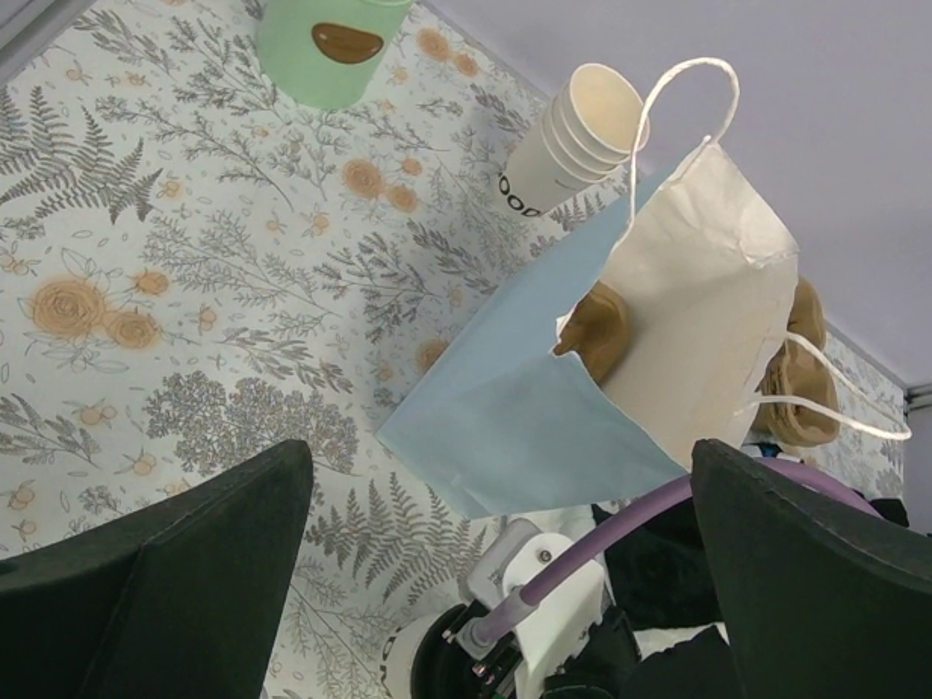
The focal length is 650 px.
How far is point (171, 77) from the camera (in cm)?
53.2
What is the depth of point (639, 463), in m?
0.364
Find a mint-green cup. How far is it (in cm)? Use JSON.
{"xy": [326, 32], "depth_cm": 51.7}
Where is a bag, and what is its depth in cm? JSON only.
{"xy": [509, 431], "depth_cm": 41.7}
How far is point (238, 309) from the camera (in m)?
0.507
